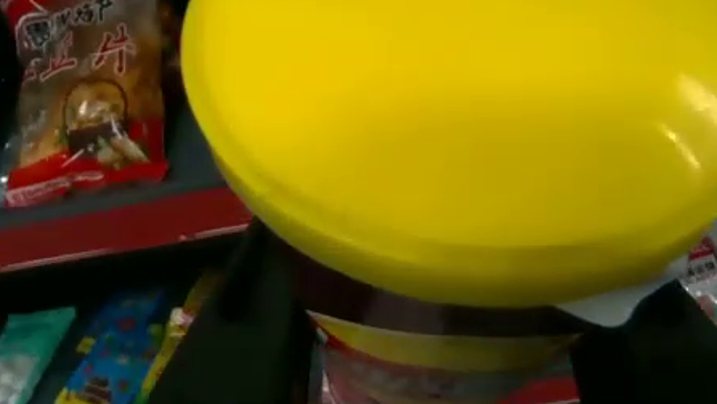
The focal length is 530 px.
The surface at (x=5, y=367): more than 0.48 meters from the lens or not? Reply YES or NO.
YES

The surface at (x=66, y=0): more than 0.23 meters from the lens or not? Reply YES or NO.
YES

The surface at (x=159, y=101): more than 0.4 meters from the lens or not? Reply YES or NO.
YES

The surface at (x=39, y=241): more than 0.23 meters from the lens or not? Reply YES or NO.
YES

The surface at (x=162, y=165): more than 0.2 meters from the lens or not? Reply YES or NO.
YES

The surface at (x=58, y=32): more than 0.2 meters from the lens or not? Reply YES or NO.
YES

